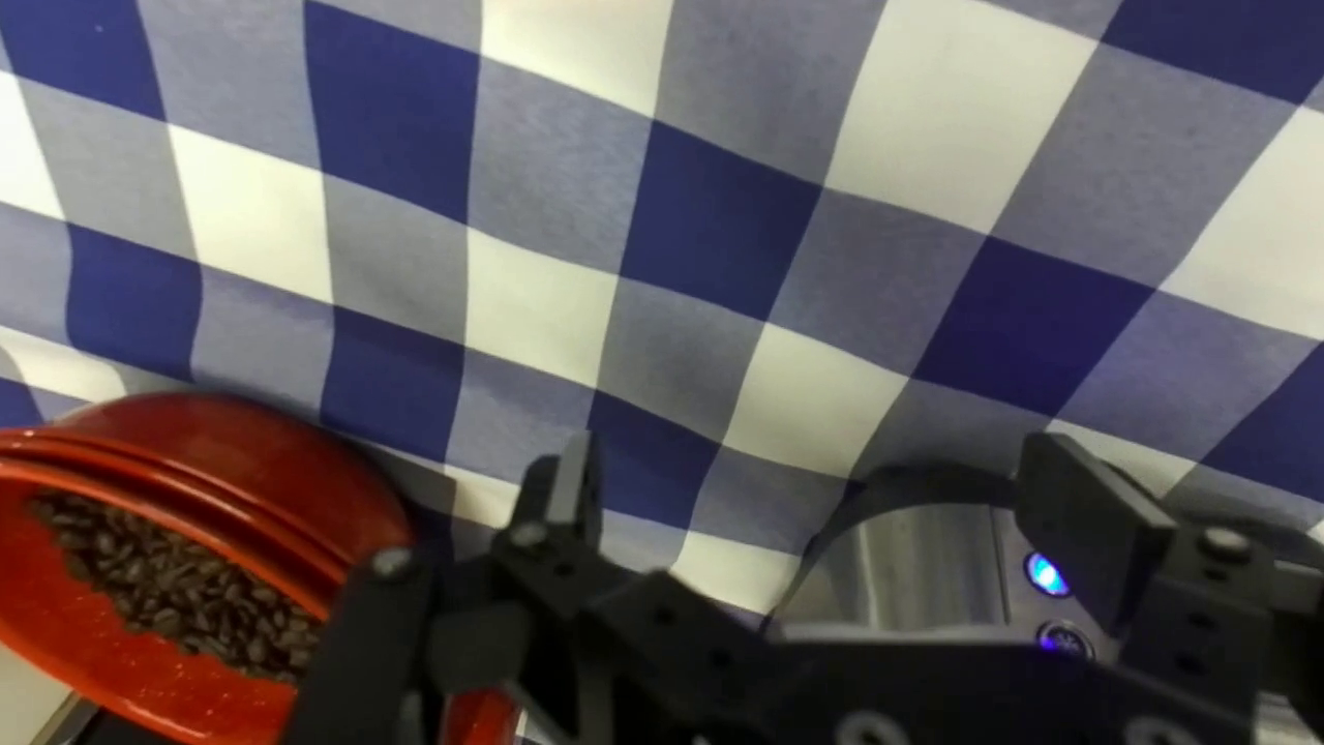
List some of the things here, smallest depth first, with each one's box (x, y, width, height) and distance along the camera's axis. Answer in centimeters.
1. blue checkered tablecloth: [0, 0, 1324, 614], 18.0 cm
2. red bowl: [0, 394, 411, 351], 19.9 cm
3. coffee beans: [29, 490, 292, 195], 26.8 cm

